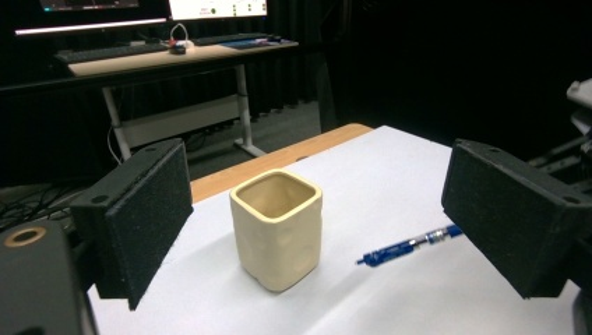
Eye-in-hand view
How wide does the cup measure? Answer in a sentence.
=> The estimated width of the cup is 0.095 meters.
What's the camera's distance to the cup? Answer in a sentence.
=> The z-distance from the camera to the cup is 0.286 meters.
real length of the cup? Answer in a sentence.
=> Tip to tip, the cup measures about 0.138 meters.
